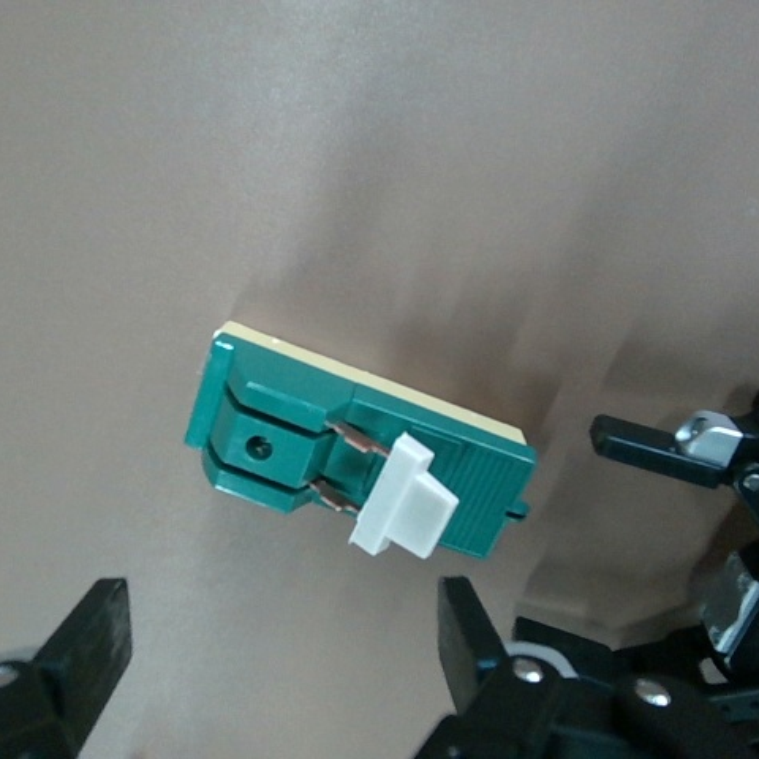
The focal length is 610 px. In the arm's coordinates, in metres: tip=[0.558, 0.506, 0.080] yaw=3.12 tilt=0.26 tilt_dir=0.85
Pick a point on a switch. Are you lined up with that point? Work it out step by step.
Switch: pixel (343, 460)
Where the gripper would land: (315, 506)
Offset right in the image ≈ 0.010 m
Offset up in the image ≈ 0.018 m
Image right, in the arm's axes = (cos(yaw), sin(yaw)) = (cos(3.12), sin(3.12)) = (-1.000, 0.022)
Image up, in the arm's axes = (-sin(yaw), cos(yaw)) = (-0.022, -1.000)
Move = offset right · image right + offset up · image up = 0.010 · (-1.000, 0.022) + 0.018 · (-0.022, -1.000) = (-0.010, -0.018) m
Target = tip + move = (0.558, 0.506) + (-0.010, -0.018) = (0.548, 0.488) m
Distance to move = √((-0.010)² + (-0.018)²) = 0.021 m
Lined up (within 0.02 m)? 0.021 ≥ 0.02, so no
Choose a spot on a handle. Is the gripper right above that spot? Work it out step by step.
Handle: pixel (404, 500)
Where the gripper would land: (315, 506)
Offset right in the image ≈ 0.031 m
Offset up in the image ≈ 0.016 m
Image right, in the arm's axes = (cos(yaw), sin(yaw)) = (cos(3.12), sin(3.12)) = (-1.000, 0.022)
Image up, in the arm's axes = (-sin(yaw), cos(yaw)) = (-0.022, -1.000)
Move = offset right · image right + offset up · image up = 0.031 · (-1.000, 0.022) + 0.016 · (-0.022, -1.000) = (-0.031, -0.015) m
Target = tip + move = (0.558, 0.506) + (-0.031, -0.015) = (0.527, 0.491) m
Distance to move = √((-0.031)² + (-0.015)²) = 0.034 m
Lined up (within 0.02 m)? 0.034 ≥ 0.02, so no
